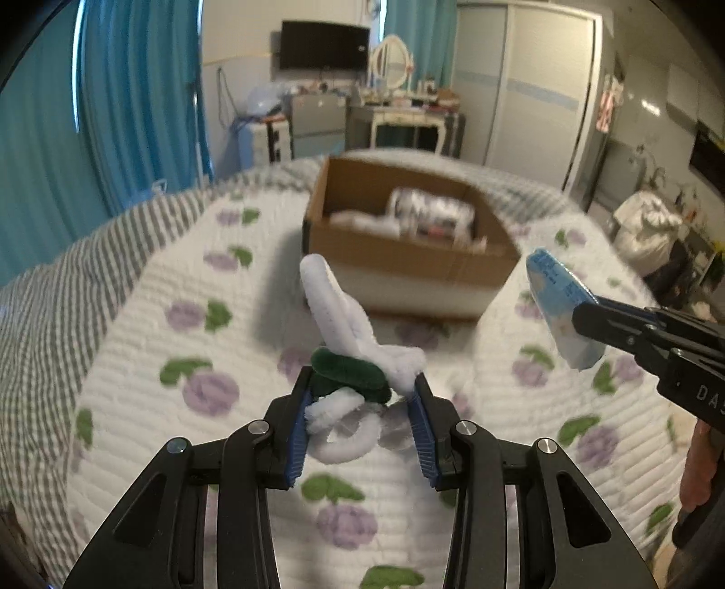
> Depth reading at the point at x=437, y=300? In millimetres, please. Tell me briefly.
Roughly 281 millimetres from the viewpoint.
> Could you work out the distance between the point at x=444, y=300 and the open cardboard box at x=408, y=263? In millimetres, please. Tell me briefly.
About 67 millimetres.
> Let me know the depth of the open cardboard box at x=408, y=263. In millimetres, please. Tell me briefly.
244 millimetres or so.
